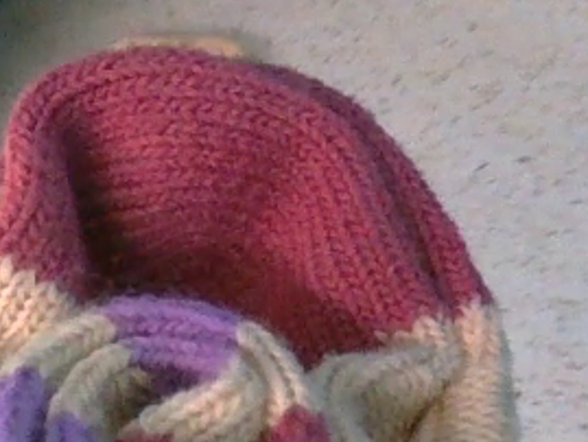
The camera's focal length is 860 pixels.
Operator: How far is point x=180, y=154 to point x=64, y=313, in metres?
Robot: Around 0.020 m.
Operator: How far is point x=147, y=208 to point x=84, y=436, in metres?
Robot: Around 0.028 m.
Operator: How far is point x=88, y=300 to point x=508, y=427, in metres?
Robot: Around 0.039 m.
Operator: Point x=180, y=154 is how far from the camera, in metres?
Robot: Around 0.084 m.
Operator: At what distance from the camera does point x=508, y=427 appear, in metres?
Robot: Around 0.072 m.
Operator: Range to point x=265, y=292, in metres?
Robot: Around 0.087 m.
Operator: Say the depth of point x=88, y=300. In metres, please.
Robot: Around 0.077 m.
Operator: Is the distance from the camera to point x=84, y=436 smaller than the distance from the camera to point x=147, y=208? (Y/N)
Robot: Y.
